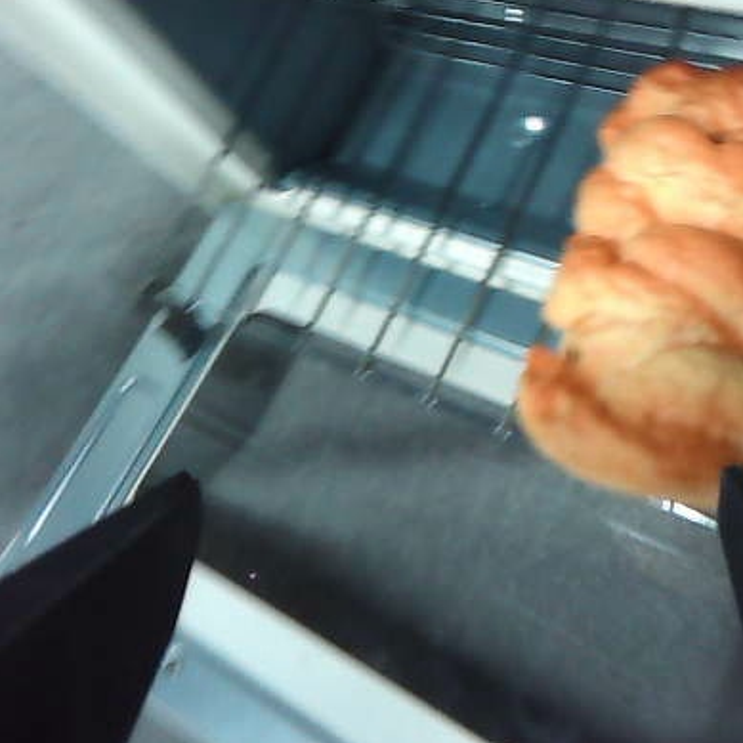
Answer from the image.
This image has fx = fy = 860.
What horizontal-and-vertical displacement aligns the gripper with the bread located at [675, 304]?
Right by 4.5 cm and up by 0.4 cm.

